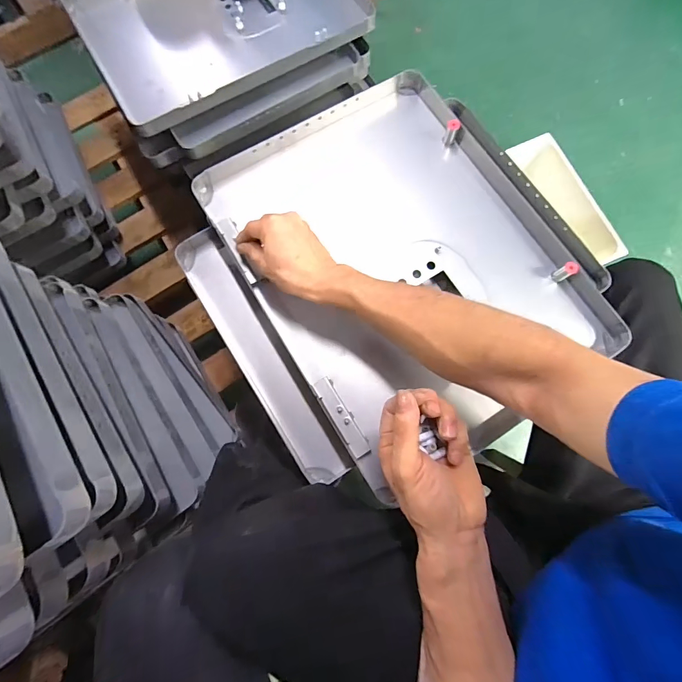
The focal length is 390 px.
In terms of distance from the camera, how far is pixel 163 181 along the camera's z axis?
844 mm

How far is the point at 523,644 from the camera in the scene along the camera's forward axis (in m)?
0.324

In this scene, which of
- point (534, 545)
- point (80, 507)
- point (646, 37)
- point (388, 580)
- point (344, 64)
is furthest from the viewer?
point (646, 37)

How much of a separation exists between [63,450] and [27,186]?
590mm

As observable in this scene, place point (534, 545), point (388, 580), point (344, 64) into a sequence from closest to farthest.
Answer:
point (388, 580)
point (534, 545)
point (344, 64)

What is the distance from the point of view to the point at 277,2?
0.661 metres

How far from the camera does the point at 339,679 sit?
331 mm

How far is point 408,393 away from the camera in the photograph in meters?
0.309

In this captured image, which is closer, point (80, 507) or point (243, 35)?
point (80, 507)

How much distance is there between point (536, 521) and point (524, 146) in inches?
36.46

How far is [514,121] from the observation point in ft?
3.729

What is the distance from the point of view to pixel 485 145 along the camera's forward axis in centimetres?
53.3

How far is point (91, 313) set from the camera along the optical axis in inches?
22.97

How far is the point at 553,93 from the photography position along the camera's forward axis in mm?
1044

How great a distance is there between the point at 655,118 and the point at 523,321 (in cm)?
108.3

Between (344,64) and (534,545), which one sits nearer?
(534,545)

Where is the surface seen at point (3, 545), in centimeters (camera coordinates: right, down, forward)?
(-20.4, 12.3, 25.0)

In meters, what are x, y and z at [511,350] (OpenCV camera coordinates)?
(0.138, 0.007, 0.308)

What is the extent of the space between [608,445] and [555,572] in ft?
0.602

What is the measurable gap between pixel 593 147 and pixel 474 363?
1020 mm

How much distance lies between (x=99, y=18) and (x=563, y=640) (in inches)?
42.52

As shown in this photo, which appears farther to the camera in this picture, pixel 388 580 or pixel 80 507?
pixel 388 580

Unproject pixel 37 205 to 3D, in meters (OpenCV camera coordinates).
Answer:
(-0.521, -0.236, 0.674)
